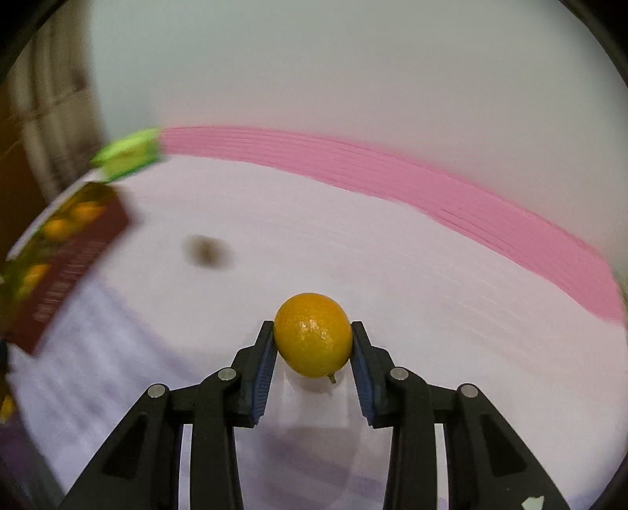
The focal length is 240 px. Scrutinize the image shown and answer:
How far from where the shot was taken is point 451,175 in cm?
31.2

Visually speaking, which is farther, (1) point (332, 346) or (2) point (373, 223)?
(2) point (373, 223)

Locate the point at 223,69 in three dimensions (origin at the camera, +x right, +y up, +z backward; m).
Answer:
(-0.182, 0.404, -0.350)

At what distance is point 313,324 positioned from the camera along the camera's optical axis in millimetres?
94

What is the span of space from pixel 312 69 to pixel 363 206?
27.2cm

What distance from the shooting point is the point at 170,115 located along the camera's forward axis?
492 mm

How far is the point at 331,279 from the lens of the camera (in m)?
0.18

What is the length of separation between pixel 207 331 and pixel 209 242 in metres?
0.09

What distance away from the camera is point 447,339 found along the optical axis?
0.15m

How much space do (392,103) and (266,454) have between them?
42.4 cm

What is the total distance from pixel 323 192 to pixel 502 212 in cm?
25.7

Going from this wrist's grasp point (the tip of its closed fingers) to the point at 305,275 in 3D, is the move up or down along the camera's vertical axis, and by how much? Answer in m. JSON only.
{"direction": "up", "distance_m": 0.029}

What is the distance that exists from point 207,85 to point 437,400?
0.62m

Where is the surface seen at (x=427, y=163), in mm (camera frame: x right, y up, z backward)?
(184, 165, -332)

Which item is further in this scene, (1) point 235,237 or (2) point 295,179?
(2) point 295,179

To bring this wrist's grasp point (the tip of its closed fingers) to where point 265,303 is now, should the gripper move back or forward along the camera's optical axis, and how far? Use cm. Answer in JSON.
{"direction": "forward", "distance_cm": 3.7}

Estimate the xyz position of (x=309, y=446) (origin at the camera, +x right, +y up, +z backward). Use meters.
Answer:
(-0.001, -0.097, -0.104)

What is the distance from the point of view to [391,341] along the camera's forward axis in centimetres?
14.9

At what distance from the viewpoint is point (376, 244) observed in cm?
20.6

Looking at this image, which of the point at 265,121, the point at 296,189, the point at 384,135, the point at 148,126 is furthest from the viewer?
the point at 148,126

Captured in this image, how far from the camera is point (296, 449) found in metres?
0.10

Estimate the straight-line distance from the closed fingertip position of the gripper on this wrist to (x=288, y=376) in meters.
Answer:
0.03

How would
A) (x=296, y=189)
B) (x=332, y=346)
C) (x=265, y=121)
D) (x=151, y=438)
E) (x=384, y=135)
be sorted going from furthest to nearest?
1. (x=265, y=121)
2. (x=384, y=135)
3. (x=296, y=189)
4. (x=332, y=346)
5. (x=151, y=438)

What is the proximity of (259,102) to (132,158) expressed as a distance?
266 millimetres

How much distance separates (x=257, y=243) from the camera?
8.10 inches

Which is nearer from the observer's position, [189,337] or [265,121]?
[189,337]

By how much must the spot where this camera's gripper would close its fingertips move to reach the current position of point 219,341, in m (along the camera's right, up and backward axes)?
(-0.061, -0.012, -0.016)
